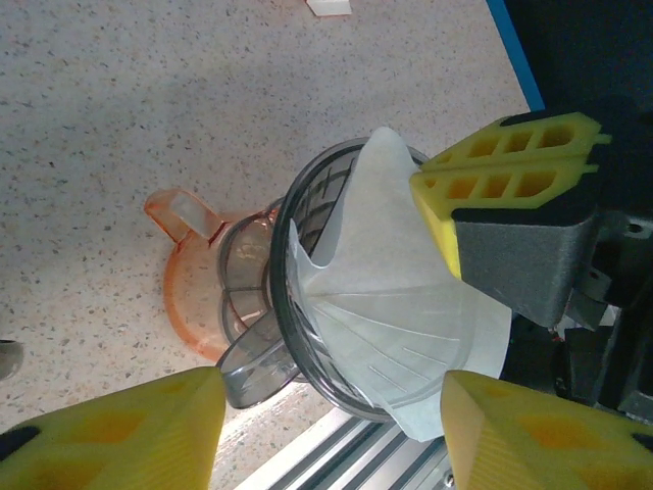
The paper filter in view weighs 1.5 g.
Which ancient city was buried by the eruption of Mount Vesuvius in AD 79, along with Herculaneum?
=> Pompeii was buried by the eruption of Mount Vesuvius in AD 79.
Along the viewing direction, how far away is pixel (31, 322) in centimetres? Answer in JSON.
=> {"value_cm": 21.9}
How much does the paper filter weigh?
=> The paper filter weighs 1.5 g.
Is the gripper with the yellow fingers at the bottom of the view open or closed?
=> The gripper is open, with a wide gap between its fingers.
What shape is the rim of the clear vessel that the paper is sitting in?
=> Round, like a circle.
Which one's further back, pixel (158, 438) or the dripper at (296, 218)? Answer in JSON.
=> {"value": "dripper at (296, 218)"}
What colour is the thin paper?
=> The paper is white.
